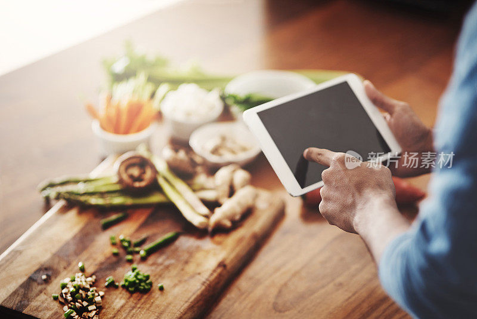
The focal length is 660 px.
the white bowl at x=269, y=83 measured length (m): 0.153
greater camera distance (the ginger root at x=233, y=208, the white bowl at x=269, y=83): white bowl
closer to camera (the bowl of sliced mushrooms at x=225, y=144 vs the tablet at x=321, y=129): tablet
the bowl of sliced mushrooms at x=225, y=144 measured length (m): 0.113
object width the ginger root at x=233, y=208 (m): 0.033
